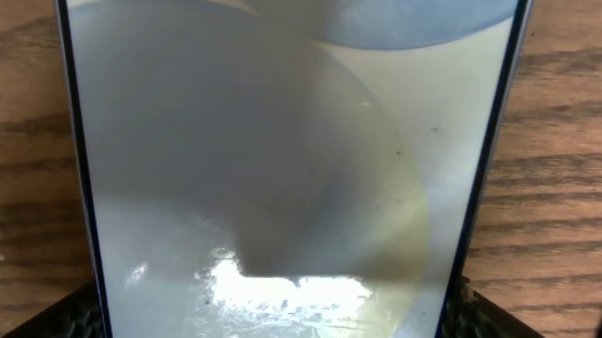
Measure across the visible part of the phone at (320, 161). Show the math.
Real size ≈ 7.4 cm
Edges: (78, 161), (488, 161)
Size in the image = 488 - 78 = 410 px
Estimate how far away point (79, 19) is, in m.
0.063
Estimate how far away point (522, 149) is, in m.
0.082
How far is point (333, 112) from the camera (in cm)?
6.8
